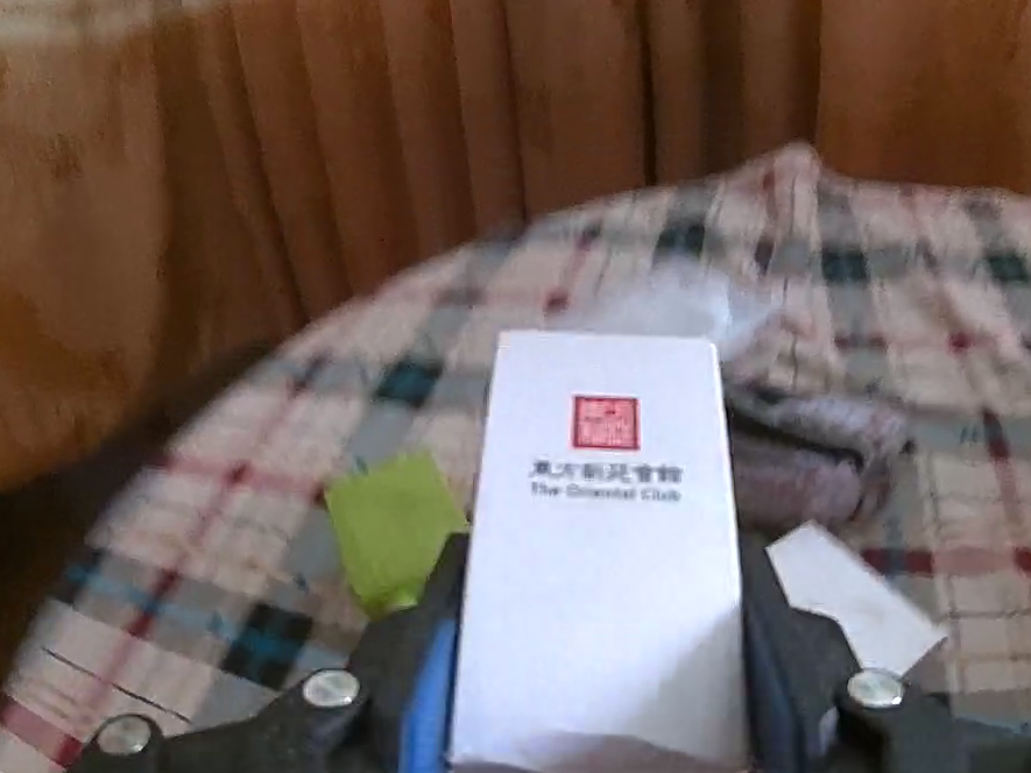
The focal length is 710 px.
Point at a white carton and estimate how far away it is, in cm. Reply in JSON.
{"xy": [599, 622], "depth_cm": 9.2}
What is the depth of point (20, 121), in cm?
67.5
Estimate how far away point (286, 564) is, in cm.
18.2
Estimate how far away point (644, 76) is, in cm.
59.5
